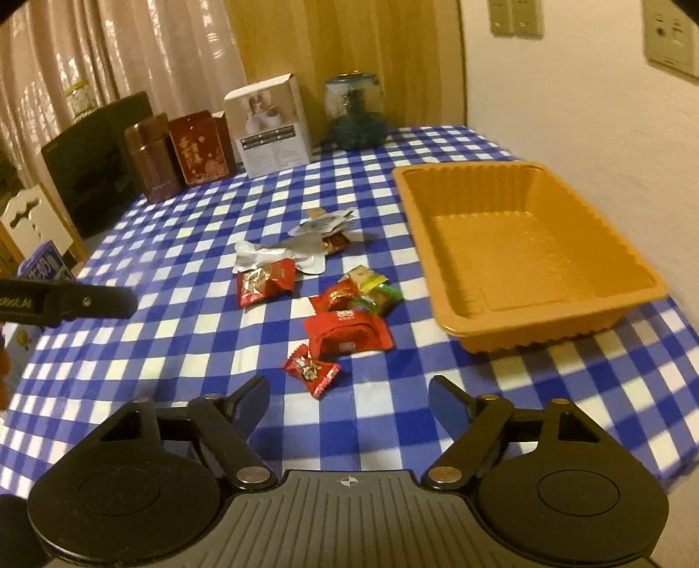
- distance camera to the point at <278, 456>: 21.5 cm
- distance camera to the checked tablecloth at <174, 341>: 31.9 cm
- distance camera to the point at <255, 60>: 56.3 cm
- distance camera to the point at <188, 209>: 57.2 cm
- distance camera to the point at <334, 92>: 55.5 cm
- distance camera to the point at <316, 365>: 25.2 cm
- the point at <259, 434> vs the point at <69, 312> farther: the point at <259, 434>
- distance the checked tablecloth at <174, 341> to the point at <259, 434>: 16.1 cm
